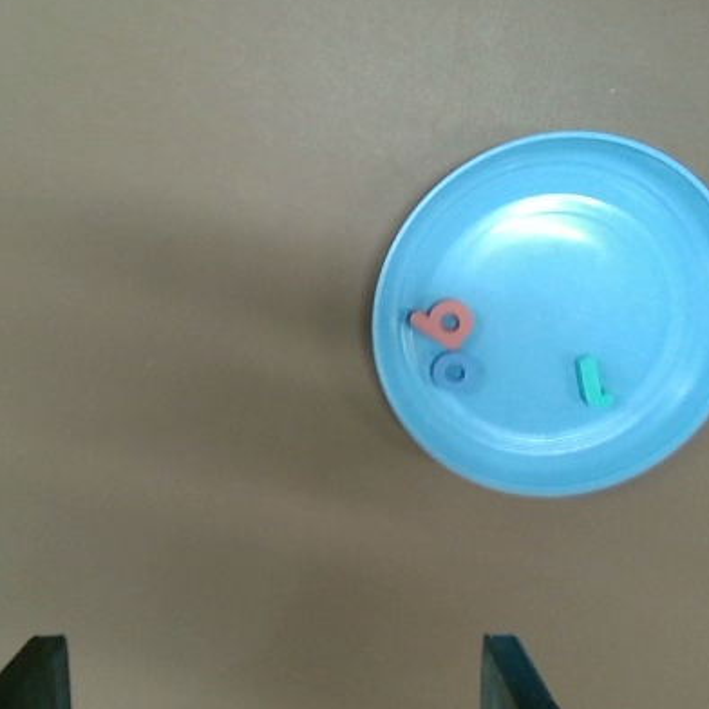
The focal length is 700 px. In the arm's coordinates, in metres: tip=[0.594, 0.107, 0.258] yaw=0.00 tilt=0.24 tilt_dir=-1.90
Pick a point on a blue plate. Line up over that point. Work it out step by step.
Blue plate: pixel (579, 264)
Spot straight below the gripper: (339, 353)
Offset right in the image ≈ 0.132 m
Offset up in the image ≈ 0.052 m
Image right, in the arm's axes = (cos(yaw), sin(yaw)) = (cos(0.00), sin(0.00)) = (1.000, 0.000)
Image up, in the arm's axes = (-sin(yaw), cos(yaw)) = (0.000, 1.000)
Move = offset right * image right + offset up * image up = 0.132 * (1.000, 0.000) + 0.052 * (0.000, 1.000) = (0.132, 0.052) m
Target = tip + move = (0.594, 0.107) + (0.132, 0.052) = (0.726, 0.159) m
Distance to move = sqrt(0.132^2 + 0.052^2) = 0.142 m
Already lined up (within 0.02 m)? 0.142 >= 0.02, so no
